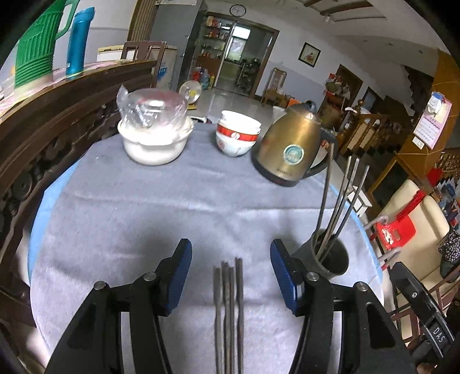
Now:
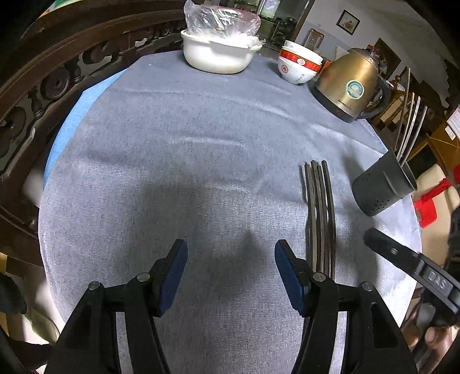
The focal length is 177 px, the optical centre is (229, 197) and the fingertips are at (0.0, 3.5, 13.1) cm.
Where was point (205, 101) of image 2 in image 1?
[135, 209]
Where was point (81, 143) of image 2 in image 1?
[49, 252]
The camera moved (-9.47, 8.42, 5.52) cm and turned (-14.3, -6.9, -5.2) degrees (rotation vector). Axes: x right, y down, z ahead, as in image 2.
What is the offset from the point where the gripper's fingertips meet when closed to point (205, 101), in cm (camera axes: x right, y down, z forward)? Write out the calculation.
In image 1: (135, 209)
Lens distortion: too large to triangulate
Depth: about 24.5 cm
Right of the camera: about -3.7 cm
Down from the camera: about -15.0 cm
Offset = (right, down, depth) - fingertips = (-3.7, -15.0, 24.5) - (0.0, 3.5, 13.1) = (-3.7, -18.5, 11.4) cm
Is that point where the fingertips would close? no
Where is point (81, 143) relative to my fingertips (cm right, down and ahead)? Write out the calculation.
In image 1: (49, 252)
Lens distortion: too large to triangulate
Depth: about 15.7 cm
Right of the camera: about -18.6 cm
Down from the camera: about -6.8 cm
Offset = (right, down, depth) - fingertips = (-18.6, -6.8, 15.7) - (0.0, 3.5, 13.1) = (-18.6, -10.3, 2.6) cm
Is that point where the fingertips would close? no
